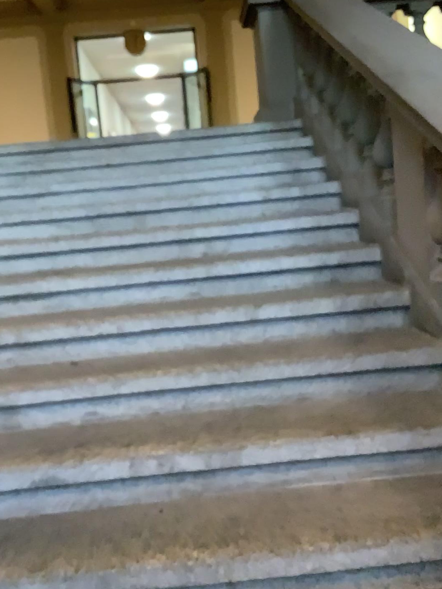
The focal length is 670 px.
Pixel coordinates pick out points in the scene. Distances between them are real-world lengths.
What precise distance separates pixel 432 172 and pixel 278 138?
6.57 feet

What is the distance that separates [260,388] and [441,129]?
0.99 meters

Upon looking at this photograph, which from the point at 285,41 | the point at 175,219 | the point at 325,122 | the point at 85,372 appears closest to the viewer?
the point at 85,372

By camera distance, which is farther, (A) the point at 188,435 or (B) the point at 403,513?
(A) the point at 188,435

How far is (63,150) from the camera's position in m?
4.31

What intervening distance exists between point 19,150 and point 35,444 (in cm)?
277

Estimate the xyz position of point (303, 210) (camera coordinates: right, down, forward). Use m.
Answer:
(0.42, -0.43, 3.45)

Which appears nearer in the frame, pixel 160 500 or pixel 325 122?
pixel 160 500

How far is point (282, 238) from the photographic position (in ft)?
10.5

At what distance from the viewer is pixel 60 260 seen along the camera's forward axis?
309 cm

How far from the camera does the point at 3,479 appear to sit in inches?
76.2

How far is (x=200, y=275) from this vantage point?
116 inches

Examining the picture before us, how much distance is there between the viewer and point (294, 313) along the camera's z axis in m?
2.65

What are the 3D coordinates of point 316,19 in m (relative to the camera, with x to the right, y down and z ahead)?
(0.52, -1.49, 3.60)

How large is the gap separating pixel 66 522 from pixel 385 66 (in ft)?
6.51

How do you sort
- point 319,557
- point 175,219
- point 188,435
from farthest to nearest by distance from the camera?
point 175,219 → point 188,435 → point 319,557

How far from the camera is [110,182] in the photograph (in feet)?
12.5

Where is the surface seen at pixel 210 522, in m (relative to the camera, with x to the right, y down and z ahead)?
(-0.03, 0.60, 1.80)

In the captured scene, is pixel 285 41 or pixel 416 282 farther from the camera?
pixel 285 41

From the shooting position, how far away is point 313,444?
6.47ft

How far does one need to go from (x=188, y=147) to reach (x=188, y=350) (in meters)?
2.03

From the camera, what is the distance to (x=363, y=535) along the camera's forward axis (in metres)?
1.69

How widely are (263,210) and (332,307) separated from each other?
3.10ft
